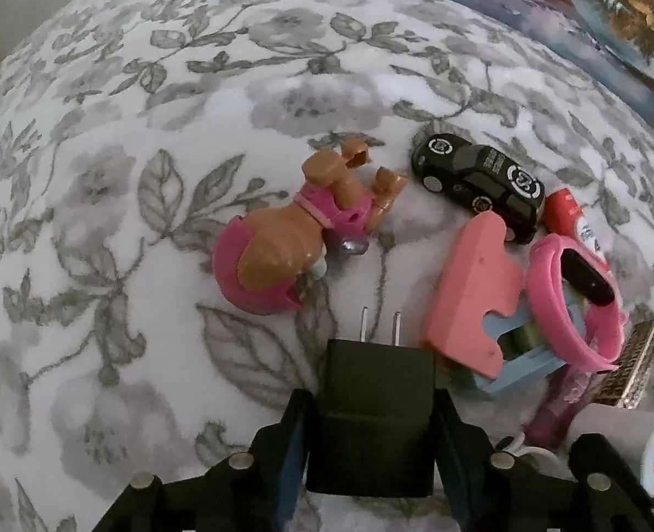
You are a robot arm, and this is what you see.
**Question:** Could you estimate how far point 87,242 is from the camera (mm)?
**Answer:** About 139 millimetres from the camera.

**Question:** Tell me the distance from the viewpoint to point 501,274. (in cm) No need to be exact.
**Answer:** Looks like 12 centimetres.

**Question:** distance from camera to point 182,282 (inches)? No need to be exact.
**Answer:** It's about 5 inches away.

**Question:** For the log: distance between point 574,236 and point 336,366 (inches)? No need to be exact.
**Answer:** 5 inches

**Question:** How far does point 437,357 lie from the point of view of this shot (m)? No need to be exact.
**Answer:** The camera is 0.11 metres from point 437,357.

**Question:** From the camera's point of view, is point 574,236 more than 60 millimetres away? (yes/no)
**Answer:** yes

